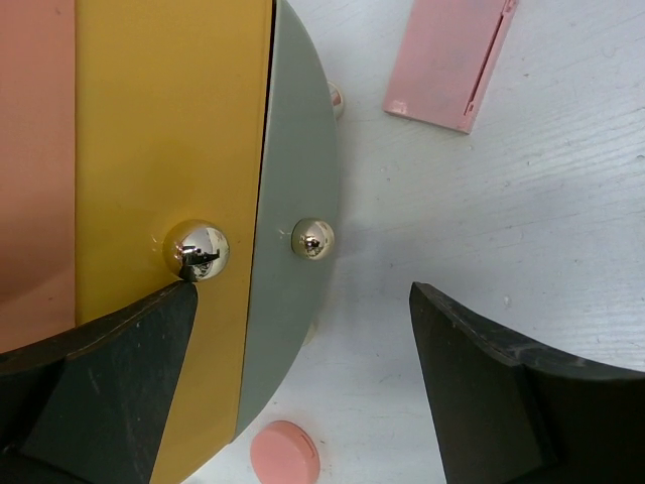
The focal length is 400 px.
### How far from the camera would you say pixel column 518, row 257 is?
8.3 inches.

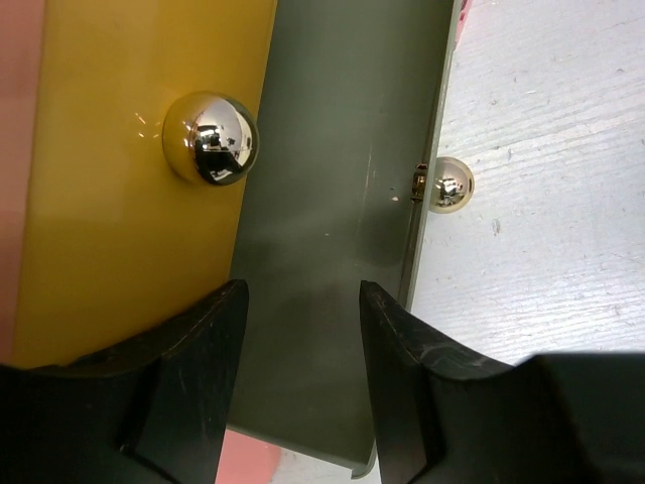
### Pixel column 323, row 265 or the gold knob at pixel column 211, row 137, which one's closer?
Looks like the gold knob at pixel column 211, row 137.

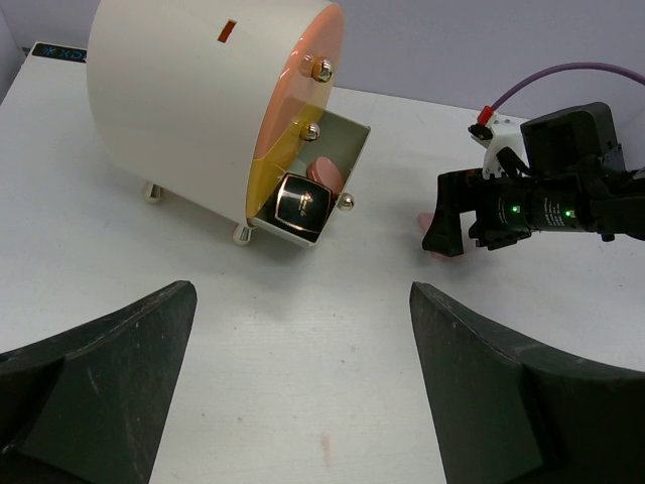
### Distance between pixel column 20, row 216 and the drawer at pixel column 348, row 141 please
roughly 15.7 inches

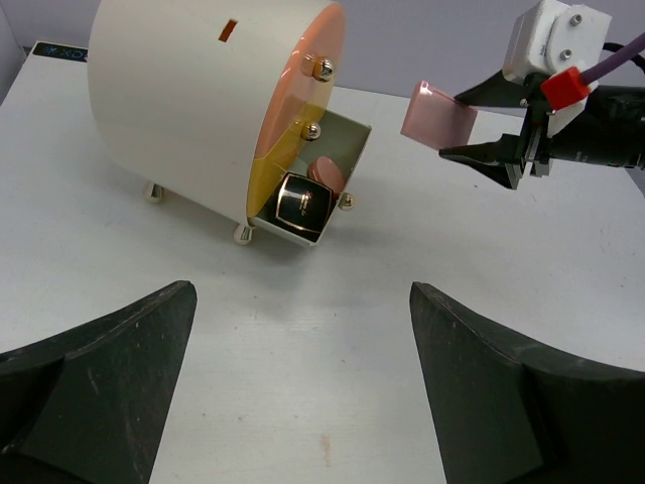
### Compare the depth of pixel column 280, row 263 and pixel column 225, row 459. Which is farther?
Farther: pixel column 280, row 263

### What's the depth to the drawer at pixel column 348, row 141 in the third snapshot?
Approximately 20.7 inches.

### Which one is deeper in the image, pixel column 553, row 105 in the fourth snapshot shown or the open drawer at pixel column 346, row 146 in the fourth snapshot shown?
Farther: the open drawer at pixel column 346, row 146 in the fourth snapshot shown

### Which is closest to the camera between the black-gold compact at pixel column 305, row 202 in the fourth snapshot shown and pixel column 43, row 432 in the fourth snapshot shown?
Looks like pixel column 43, row 432 in the fourth snapshot shown.

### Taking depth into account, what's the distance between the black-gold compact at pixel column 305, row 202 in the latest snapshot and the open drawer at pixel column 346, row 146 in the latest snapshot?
My estimate is 4.6 inches.

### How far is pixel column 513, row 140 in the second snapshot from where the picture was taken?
Roughly 8.0 inches from the viewpoint.

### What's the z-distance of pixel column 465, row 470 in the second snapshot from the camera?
Close to 1.9 inches.

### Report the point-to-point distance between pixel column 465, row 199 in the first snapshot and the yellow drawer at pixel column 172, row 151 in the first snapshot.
My estimate is 6.3 inches.

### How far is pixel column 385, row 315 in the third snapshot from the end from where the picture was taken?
Pixel column 385, row 315 in the third snapshot from the end sits about 4.1 inches away.

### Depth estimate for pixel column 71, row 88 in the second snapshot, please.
Estimated at 2.7 inches.

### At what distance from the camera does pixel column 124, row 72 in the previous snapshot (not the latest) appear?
Roughly 12.7 inches from the viewpoint.

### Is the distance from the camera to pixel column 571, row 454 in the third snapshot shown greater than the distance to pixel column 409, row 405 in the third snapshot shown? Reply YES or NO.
NO

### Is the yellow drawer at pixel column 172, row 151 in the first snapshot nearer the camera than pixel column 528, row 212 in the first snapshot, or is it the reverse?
The yellow drawer at pixel column 172, row 151 in the first snapshot is closest.

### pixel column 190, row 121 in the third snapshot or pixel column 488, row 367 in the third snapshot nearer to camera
Pixel column 488, row 367 in the third snapshot is closest.

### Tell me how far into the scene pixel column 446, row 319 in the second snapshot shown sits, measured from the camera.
The depth is 8.6 inches.

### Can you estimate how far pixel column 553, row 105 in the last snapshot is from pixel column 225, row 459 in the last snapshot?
The distance is about 14.9 inches.

